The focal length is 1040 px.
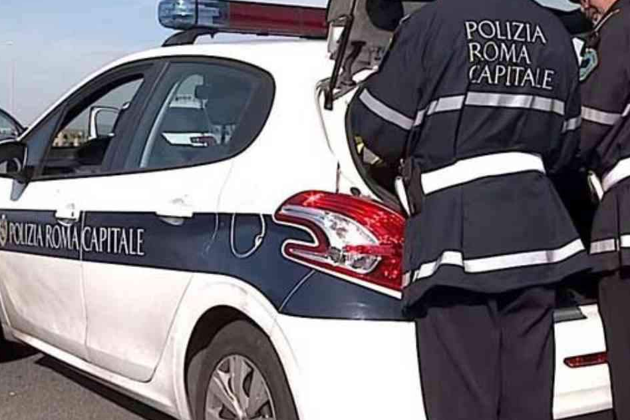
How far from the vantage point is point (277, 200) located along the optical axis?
3336 millimetres

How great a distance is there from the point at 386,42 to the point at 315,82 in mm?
287

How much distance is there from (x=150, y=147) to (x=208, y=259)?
30.4 inches

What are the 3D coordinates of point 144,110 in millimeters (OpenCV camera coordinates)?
(-690, -404, 4211)

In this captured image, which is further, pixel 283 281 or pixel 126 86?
pixel 126 86

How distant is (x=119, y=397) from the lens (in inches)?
200

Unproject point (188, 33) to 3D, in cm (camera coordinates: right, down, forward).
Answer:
(-59, -83, 485)

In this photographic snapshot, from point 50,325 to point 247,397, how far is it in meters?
1.58

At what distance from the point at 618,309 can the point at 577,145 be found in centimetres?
54

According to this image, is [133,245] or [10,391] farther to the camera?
[10,391]

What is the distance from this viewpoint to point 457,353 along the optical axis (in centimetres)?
295

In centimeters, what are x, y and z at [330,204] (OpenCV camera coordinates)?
(5, -2, 323)

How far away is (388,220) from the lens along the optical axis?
3.20 metres

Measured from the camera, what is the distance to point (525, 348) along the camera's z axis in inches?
119

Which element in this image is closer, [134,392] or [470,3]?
[470,3]

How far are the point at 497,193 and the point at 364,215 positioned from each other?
48 centimetres

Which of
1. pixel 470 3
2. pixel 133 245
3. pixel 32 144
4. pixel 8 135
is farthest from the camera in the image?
pixel 8 135

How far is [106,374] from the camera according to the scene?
4236 millimetres

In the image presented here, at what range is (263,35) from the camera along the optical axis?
556 centimetres

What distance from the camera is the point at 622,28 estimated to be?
3.29 m

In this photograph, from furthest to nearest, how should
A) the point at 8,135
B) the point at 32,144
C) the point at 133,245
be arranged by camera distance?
the point at 8,135 > the point at 32,144 > the point at 133,245

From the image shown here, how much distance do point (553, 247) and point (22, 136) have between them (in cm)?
307

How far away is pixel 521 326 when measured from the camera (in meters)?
3.02
